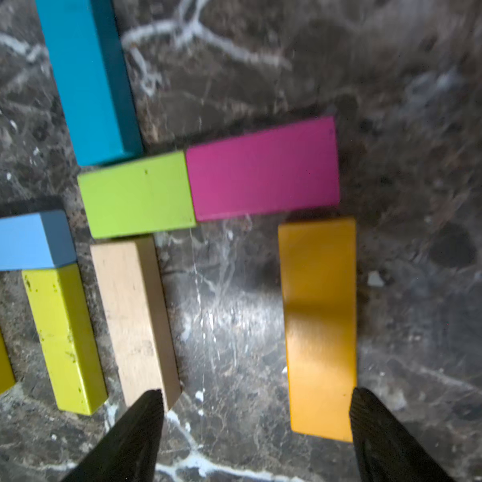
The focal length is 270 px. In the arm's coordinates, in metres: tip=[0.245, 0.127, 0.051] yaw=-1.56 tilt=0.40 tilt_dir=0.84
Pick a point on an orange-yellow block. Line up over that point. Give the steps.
Orange-yellow block: pixel (319, 325)
Spot straight below the gripper: (280, 339)
Gap right in the picture ≈ 0.019 m
Gap up in the picture ≈ 0.018 m
Picture right, in the arm's axes = (cos(yaw), sin(yaw)) = (cos(-1.56), sin(-1.56)) = (0.011, -1.000)
Picture up, in the arm's axes = (-sin(yaw), cos(yaw)) = (1.000, 0.011)
Move = gap right × picture right + gap up × picture up = 0.019 × (0.011, -1.000) + 0.018 × (1.000, 0.011) = (0.018, -0.019) m
New position = tip + move = (0.245, 0.127) + (0.018, -0.019) = (0.263, 0.108) m
Distance to move = √(0.018² + (-0.019)²) = 0.026 m
Lined up to begin with (within 0.02 m)? 0.026 ≥ 0.02, so no
